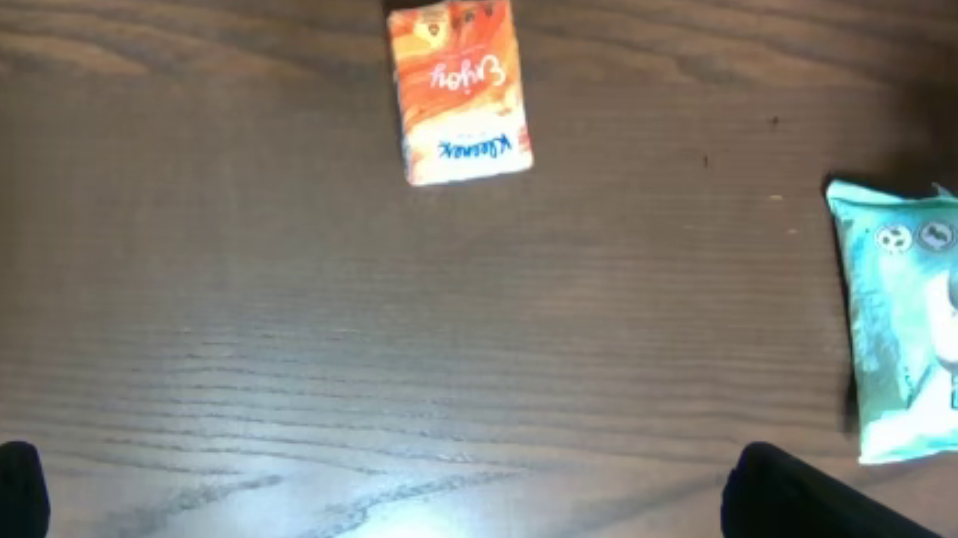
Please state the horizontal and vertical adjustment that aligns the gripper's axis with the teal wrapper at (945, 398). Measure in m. Shift 0.237m right and 0.122m down.
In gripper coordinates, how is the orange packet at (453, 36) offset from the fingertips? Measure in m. Travel 0.029m right, 0.015m up and 0.229m forward.
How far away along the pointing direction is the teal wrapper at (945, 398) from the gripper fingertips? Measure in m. 0.166m from the fingertips.
